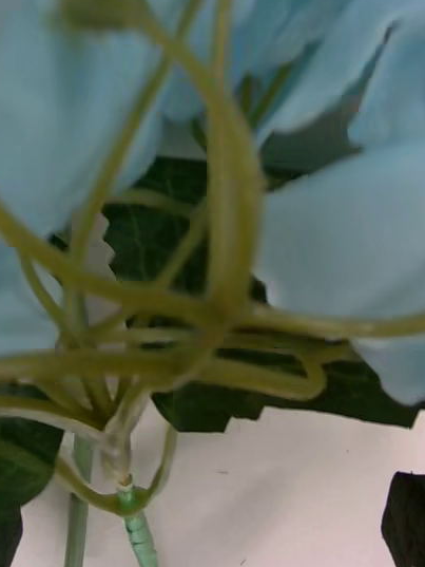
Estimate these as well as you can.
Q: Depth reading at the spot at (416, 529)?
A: Roughly 8.9 centimeters.
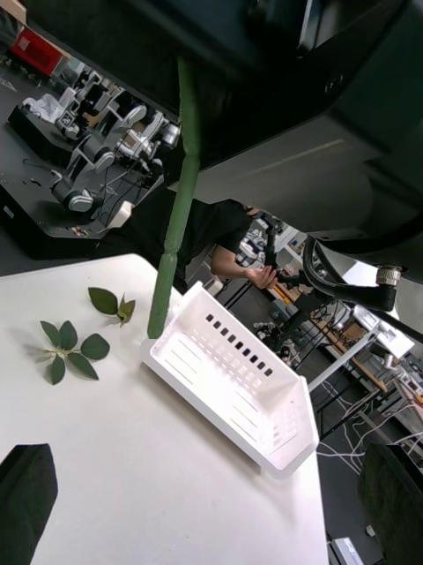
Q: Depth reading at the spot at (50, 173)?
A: Roughly 310.9 centimeters.
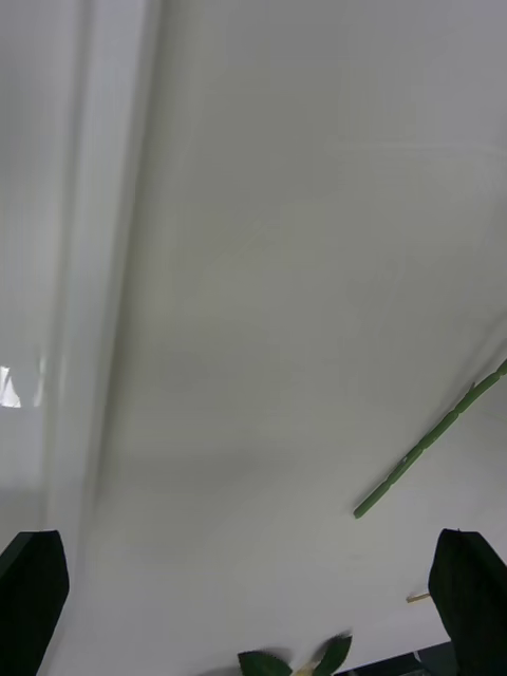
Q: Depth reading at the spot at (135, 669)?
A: Roughly 27.6 centimeters.
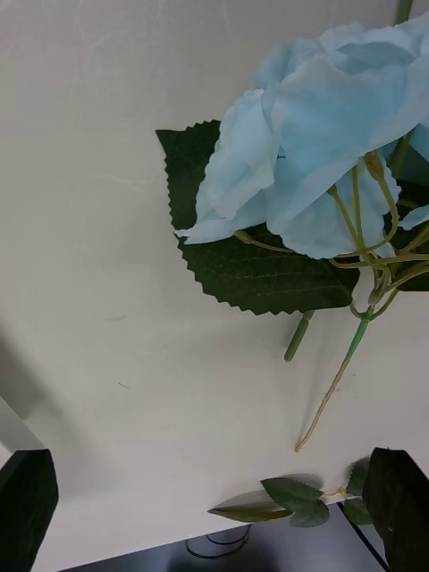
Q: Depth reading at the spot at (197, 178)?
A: Roughly 16.6 centimeters.
